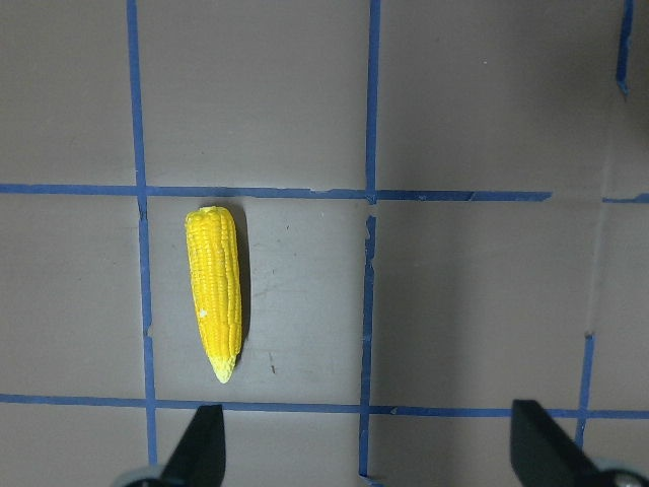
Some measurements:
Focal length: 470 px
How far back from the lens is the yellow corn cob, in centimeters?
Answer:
The distance from the camera to the yellow corn cob comes out to 45.7 centimeters.
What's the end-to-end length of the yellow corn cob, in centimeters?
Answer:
Judging from the image, the yellow corn cob is about 18.5 centimeters long.
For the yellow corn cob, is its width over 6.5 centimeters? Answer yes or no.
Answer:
No.
